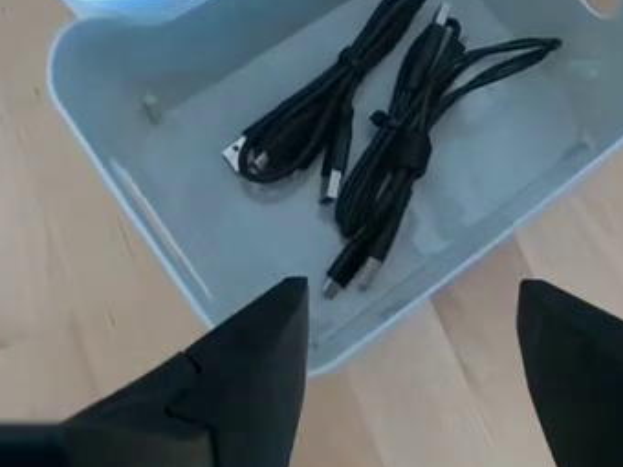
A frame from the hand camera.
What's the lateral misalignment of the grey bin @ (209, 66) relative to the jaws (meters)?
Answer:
From here, 0.082 m left.
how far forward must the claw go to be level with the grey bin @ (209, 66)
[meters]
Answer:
That'd be 0.182 m.
